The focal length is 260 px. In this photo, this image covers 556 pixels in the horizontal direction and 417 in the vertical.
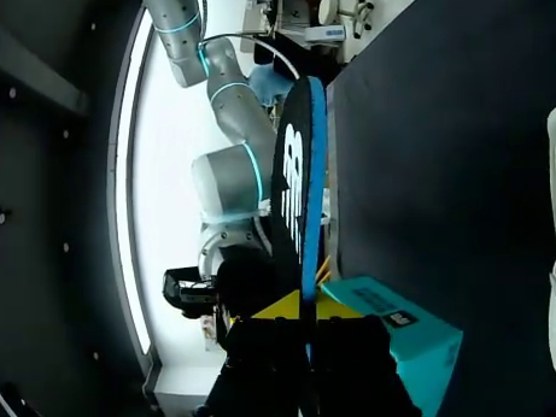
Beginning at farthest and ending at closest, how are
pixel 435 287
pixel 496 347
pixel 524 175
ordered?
pixel 435 287 → pixel 496 347 → pixel 524 175

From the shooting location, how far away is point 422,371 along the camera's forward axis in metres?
0.30

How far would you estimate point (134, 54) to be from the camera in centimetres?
241.3

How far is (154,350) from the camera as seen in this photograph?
3.00 metres

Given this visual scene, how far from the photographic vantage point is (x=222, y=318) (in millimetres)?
223

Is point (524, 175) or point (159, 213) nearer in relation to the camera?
point (524, 175)

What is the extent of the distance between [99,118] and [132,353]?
9.720 ft

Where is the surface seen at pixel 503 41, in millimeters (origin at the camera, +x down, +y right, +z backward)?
(-234, 307, -188)

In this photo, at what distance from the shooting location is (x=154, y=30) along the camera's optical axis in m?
2.71

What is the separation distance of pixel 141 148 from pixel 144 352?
2579mm

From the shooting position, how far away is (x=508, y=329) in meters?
0.22

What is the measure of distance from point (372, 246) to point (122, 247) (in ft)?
9.26

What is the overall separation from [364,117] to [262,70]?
4.925 ft

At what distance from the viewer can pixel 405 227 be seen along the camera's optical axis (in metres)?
0.49

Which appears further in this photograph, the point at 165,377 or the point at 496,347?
the point at 165,377

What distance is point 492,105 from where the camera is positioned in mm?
244

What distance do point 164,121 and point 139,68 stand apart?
872mm

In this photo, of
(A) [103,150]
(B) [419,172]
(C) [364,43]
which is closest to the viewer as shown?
(B) [419,172]

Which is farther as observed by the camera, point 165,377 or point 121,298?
point 165,377

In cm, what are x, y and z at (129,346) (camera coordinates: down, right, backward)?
(180.9, -200.1, -257.2)

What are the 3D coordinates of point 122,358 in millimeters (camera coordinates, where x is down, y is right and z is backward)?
(2031, -2175, -2531)

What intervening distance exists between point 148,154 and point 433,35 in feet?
10.47

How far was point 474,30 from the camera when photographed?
0.767ft
